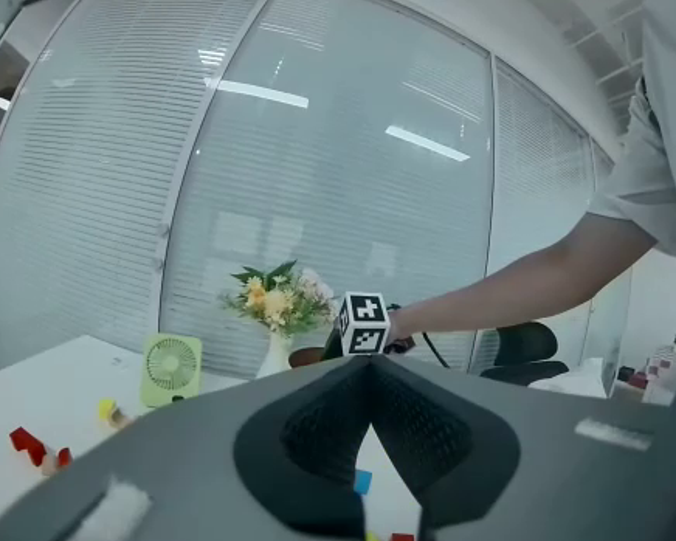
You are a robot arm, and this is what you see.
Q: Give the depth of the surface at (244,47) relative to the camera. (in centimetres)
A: 58.4 cm
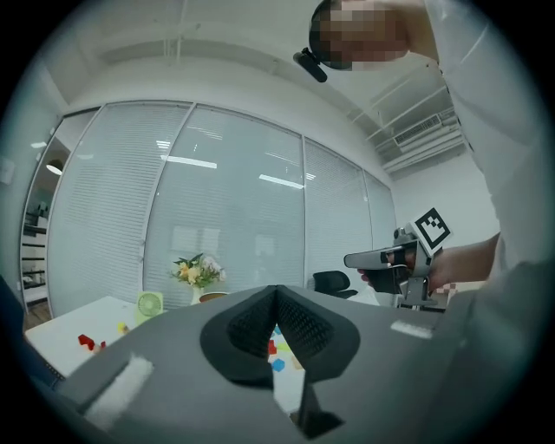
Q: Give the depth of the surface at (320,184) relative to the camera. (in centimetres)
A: 122.1 cm
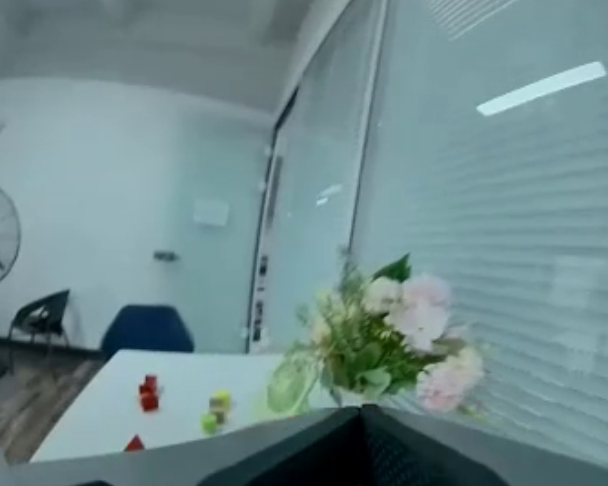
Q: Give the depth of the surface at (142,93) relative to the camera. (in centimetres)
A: 240.1 cm
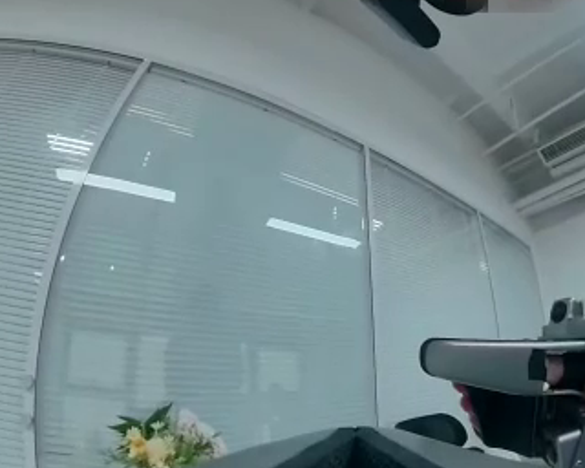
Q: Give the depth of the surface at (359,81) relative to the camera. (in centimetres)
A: 175.0 cm
